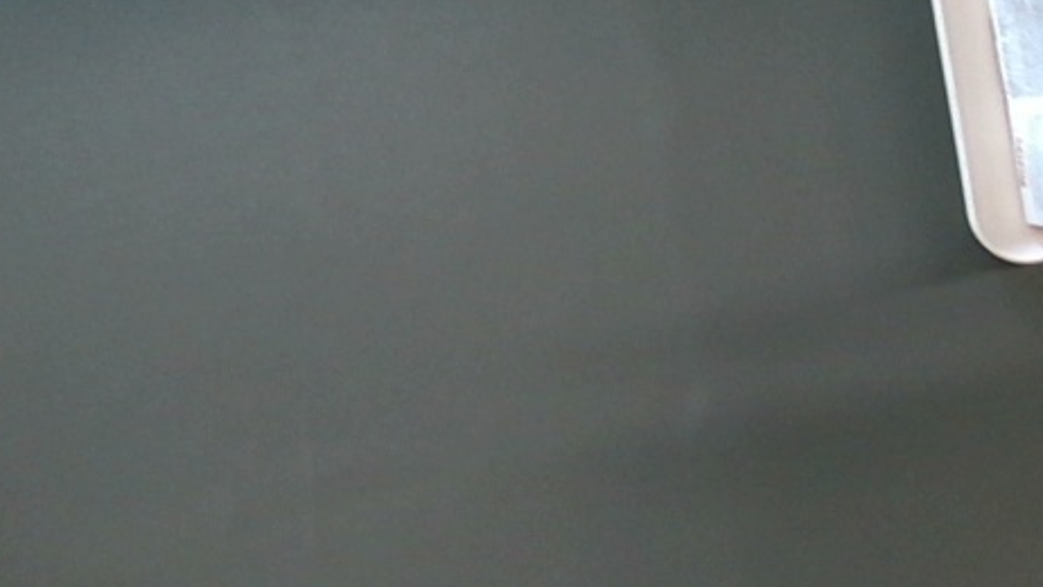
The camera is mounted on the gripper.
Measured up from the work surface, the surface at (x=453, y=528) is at zero centimetres.
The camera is fifty-two centimetres above the work surface.
